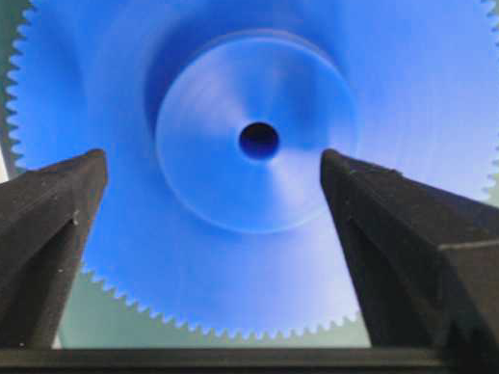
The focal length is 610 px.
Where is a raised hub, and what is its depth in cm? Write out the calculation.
Location: (257, 132)
Edge pixels: (212, 223), (297, 38)
Apparent size = sqrt((297 - 212)^2 + (223 - 38)^2) = 204 px
Real size: about 6.3 cm
Distance from the camera = focal length * real size / apparent size = 610 * 6.3 / 204 = 18.8 cm
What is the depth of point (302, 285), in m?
0.21
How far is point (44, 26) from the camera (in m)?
0.18
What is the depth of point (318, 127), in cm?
18.5
